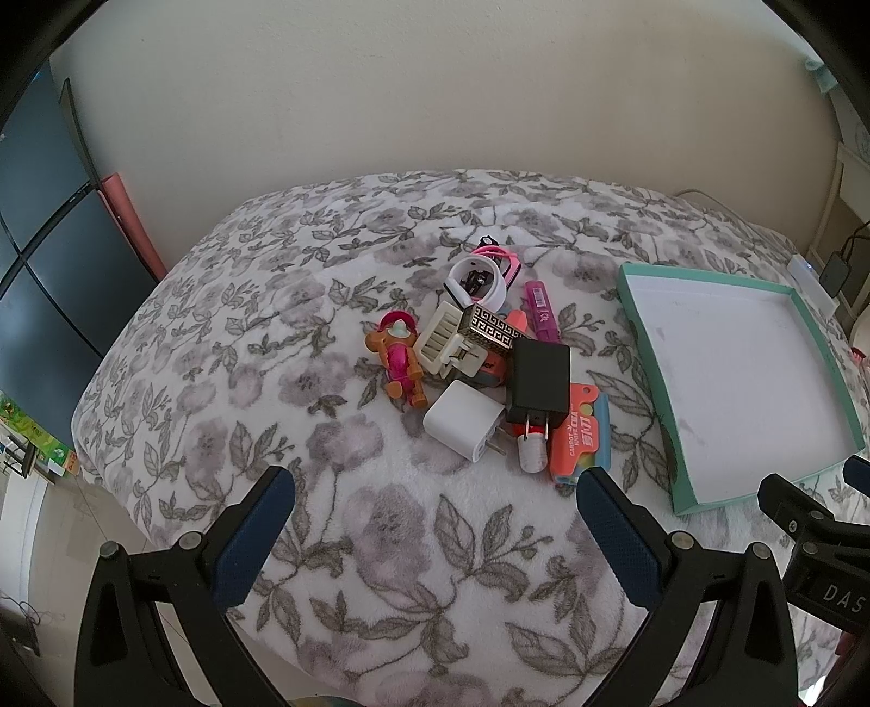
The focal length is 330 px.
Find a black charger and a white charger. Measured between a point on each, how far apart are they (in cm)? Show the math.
Black charger: at (537, 377), depth ≈ 20.1 cm
White charger: at (464, 426), depth ≈ 21.5 cm
Gap in the image plane ≈ 5.5 cm
Depth gap = 21.5 - 20.1 = 1.4 cm
Distance = sqrt(gap in the image plane^2 + depth gap^2) = sqrt(5.5^2 + 1.4^2) = 5.7 cm
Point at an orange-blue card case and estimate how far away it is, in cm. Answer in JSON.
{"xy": [580, 438], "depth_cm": 19.9}
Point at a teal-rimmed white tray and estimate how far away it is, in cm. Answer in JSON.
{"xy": [645, 348], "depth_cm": 23.3}
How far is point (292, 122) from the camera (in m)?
0.531
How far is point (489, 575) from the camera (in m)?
0.177
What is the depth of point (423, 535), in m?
0.199
